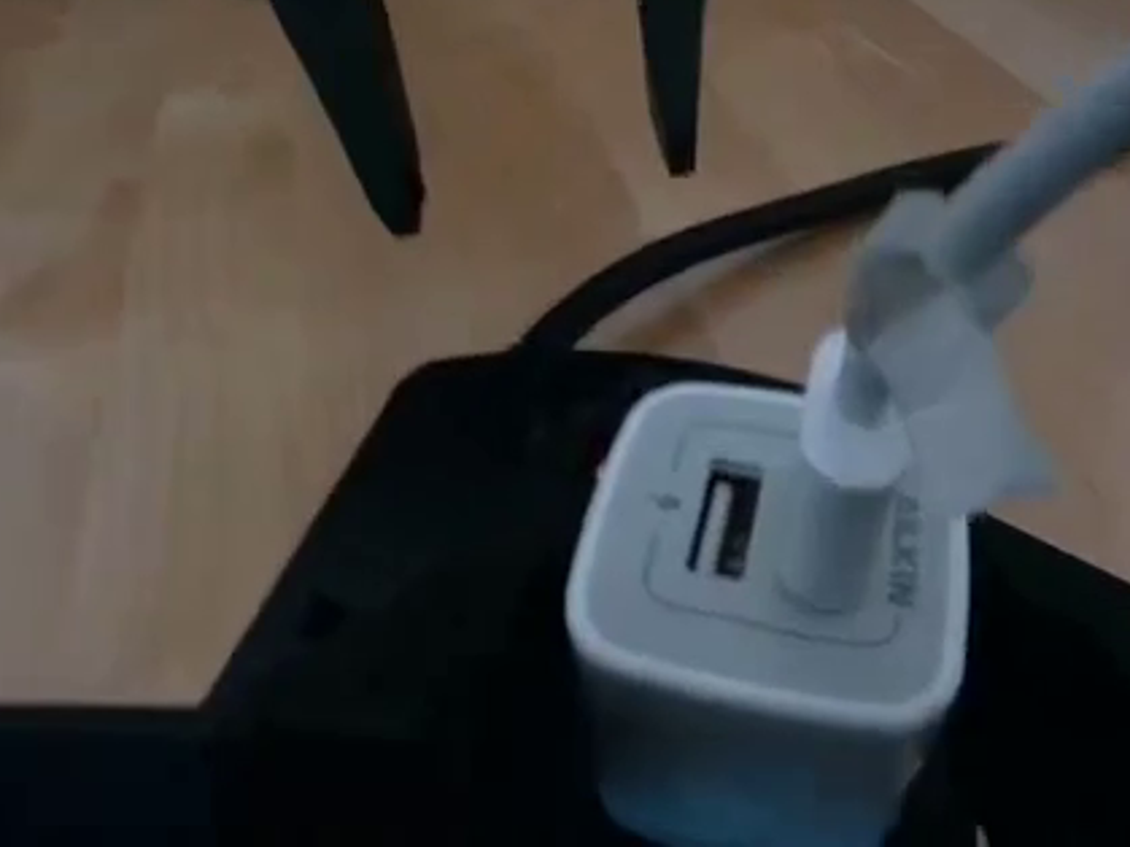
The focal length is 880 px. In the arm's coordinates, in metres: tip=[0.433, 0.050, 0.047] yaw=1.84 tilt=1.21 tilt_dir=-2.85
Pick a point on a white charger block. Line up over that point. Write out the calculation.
White charger block: pixel (764, 592)
Going straight down, the gripper lands at: (734, 707)
Offset right in the image ~ 0.001 m
Offset up in the image ~ -0.026 m (measured in the arm's xy plane; from this camera angle, the point appears above the landing spot)
Image right, in the arm's axes = (cos(yaw), sin(yaw)) = (cos(1.84), sin(1.84)) = (-0.266, 0.964)
Image up, in the arm's axes = (-sin(yaw), cos(yaw)) = (-0.964, -0.266)
Move = offset right * image right + offset up * image up = 0.001 * (-0.266, 0.964) + (-0.026) * (-0.964, -0.266) = (0.025, 0.008) m
New position = tip + move = (0.433, 0.050) + (0.025, 0.008) = (0.458, 0.058) m
Length of the move = sqrt(0.025**2 + 0.008**2) = 0.026 m
Lined up before moving (within 0.02 m)? 0.026 >= 0.02, so no
